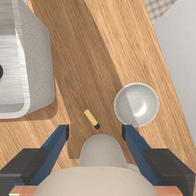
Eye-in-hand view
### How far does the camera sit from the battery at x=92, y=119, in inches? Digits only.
8

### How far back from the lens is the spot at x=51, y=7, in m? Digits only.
0.18

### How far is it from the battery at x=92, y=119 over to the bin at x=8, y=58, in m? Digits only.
0.20

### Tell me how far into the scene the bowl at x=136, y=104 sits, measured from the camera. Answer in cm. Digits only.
21

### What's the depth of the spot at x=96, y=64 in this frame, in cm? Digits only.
20

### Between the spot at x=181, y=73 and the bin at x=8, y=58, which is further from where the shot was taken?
spot at x=181, y=73

